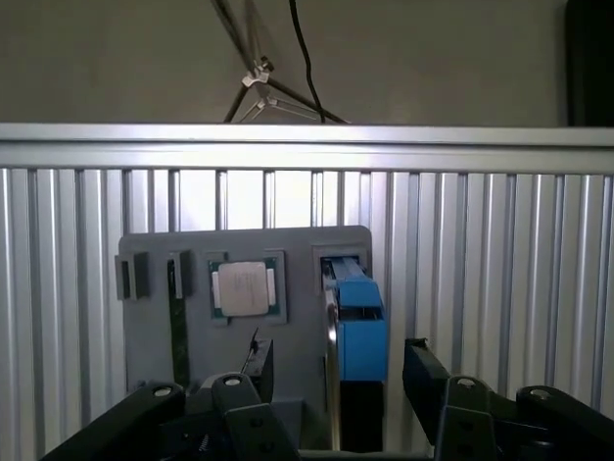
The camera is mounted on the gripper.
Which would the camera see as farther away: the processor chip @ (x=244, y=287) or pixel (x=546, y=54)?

I'd go with pixel (x=546, y=54).

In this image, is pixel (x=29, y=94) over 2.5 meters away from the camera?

no

